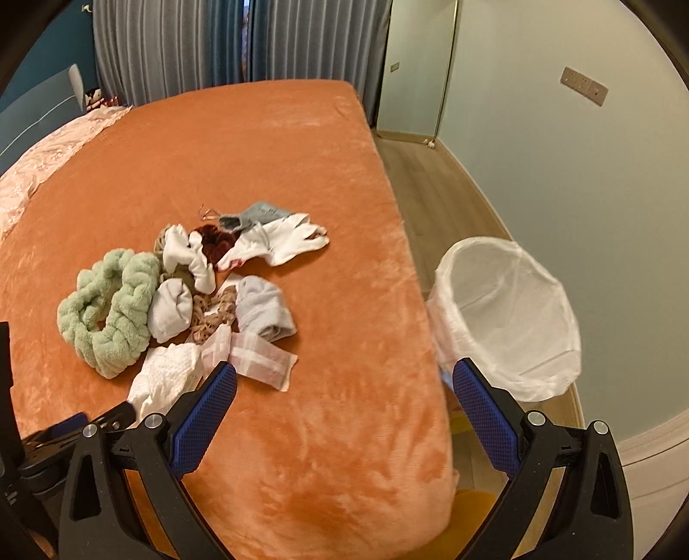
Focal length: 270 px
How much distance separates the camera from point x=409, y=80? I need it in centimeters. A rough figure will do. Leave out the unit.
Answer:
148
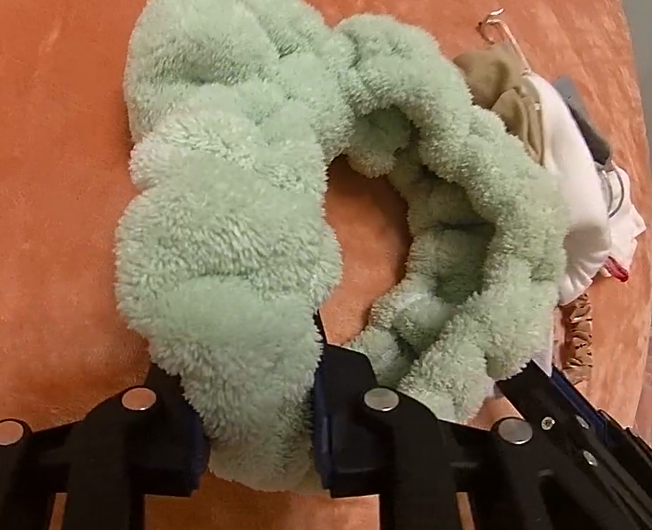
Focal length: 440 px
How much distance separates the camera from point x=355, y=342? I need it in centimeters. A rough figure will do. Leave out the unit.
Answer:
17
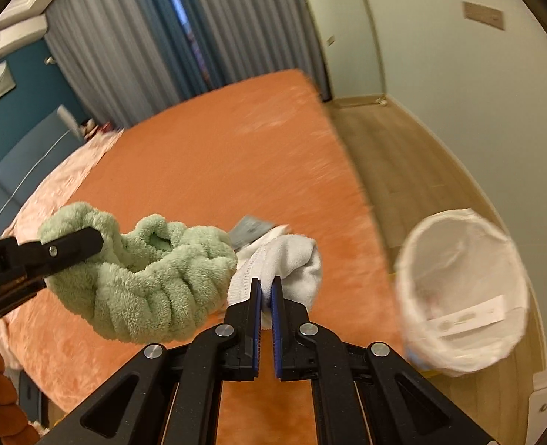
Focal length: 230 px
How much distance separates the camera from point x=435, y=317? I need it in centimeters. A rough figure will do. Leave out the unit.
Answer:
38
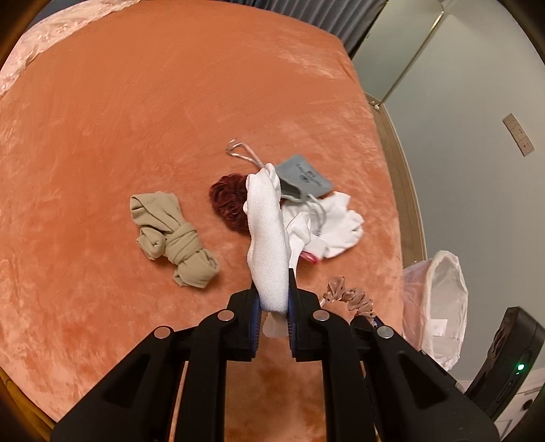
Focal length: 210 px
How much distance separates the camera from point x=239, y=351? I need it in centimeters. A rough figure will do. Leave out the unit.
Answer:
7
